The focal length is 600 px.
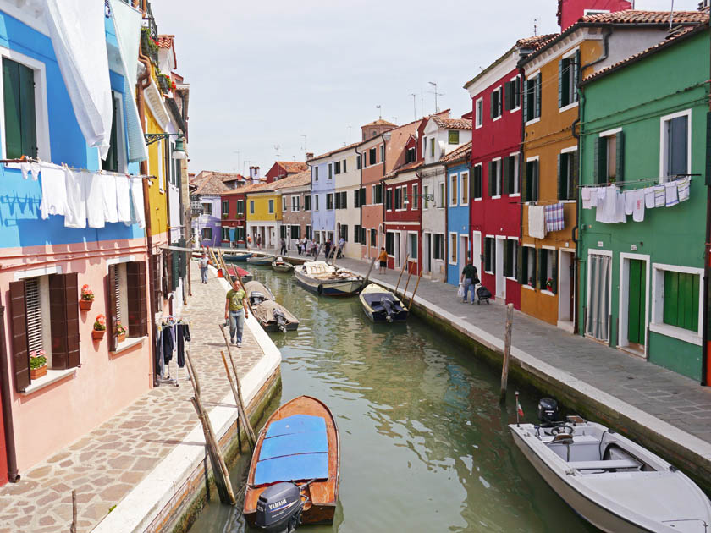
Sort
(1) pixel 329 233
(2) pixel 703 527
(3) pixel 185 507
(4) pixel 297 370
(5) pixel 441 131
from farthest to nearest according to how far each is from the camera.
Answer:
(1) pixel 329 233 → (5) pixel 441 131 → (4) pixel 297 370 → (3) pixel 185 507 → (2) pixel 703 527

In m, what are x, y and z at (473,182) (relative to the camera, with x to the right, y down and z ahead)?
(4.79, -3.41, 24.45)

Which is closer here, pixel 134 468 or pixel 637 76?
pixel 134 468

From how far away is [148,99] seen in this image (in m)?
13.1

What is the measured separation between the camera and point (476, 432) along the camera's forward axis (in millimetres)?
11461

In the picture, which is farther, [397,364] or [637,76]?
[397,364]

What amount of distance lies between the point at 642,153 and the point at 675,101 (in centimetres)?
144

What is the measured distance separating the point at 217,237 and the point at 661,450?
61.6 metres

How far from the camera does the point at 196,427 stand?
29.4 feet

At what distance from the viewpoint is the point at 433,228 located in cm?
2936

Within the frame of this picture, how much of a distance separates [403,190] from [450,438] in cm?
2369

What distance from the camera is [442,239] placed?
94.3ft

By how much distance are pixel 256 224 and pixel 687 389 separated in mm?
54213

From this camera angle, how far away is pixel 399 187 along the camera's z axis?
34219 millimetres

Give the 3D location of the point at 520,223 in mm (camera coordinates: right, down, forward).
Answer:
(5397, -1394, 19672)

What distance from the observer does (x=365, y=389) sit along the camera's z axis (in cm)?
1448

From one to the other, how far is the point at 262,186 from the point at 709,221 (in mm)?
54225

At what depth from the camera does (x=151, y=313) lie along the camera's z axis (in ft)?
36.9

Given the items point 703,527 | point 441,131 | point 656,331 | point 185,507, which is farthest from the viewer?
point 441,131

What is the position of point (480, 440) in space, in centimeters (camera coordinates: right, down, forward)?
(230, 320, 1109)

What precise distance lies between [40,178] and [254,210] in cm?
5525

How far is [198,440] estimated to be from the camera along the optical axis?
845 cm

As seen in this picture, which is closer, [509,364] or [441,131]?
[509,364]
